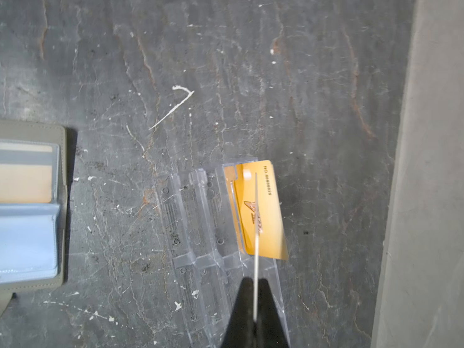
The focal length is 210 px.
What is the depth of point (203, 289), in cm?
27.6
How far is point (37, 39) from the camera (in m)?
0.21
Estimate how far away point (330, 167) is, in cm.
33.8
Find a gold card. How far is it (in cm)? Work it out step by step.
Location: (241, 173)
Edge pixels: (247, 162), (264, 256)
Apparent size = √((264 − 247)² + (256 − 162)²) = 96 px
Real size ≈ 8.2 cm
Distance from the camera = focal length × real size / apparent size = 210 × 8.2 / 96 = 17.9 cm
